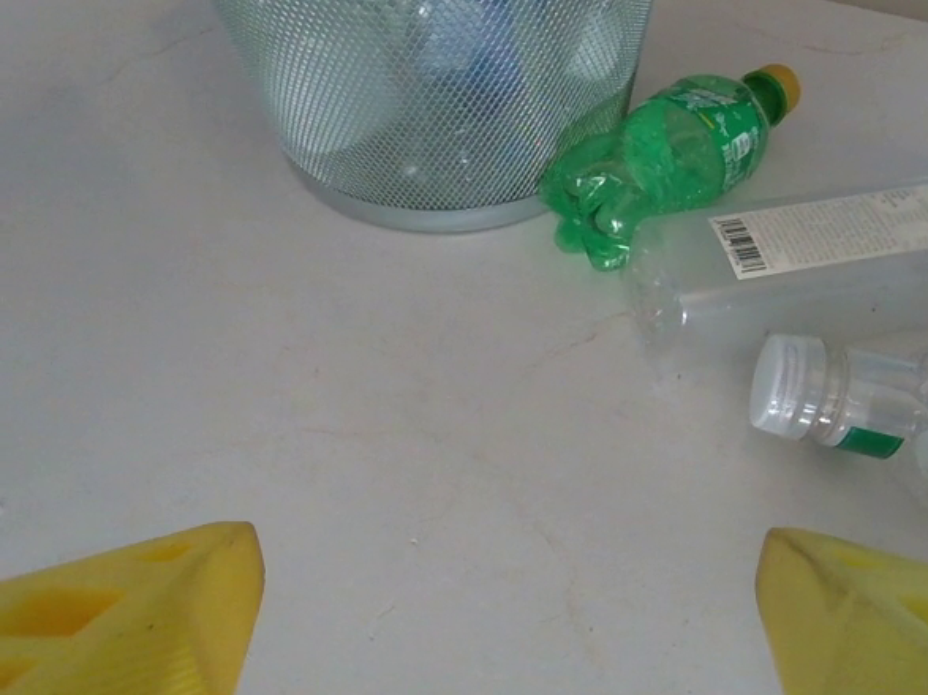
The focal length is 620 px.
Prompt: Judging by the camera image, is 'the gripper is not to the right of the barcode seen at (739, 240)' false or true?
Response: true

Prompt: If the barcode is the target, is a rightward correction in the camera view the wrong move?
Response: no

